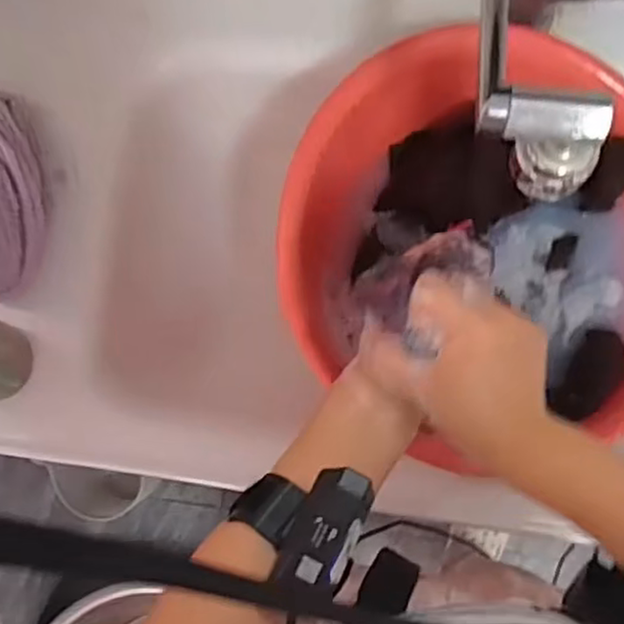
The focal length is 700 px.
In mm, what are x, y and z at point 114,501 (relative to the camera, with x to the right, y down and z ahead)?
(-417, 406, 1408)

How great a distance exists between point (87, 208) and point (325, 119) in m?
0.24

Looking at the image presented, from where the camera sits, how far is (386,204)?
2.273 ft

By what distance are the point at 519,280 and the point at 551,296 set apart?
0.03 meters

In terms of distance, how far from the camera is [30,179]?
0.63 m

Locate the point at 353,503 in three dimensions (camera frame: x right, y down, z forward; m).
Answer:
(0.021, 0.103, 0.355)

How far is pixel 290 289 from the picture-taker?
55.1cm

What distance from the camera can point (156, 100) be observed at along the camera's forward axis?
72.1cm

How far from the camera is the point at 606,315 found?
644 mm

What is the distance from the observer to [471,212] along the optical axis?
0.65 metres

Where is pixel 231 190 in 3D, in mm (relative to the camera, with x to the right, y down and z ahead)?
(-88, -120, 780)

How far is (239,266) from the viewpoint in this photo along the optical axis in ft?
2.60

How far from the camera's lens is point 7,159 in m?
0.62

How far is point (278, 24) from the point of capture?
729mm
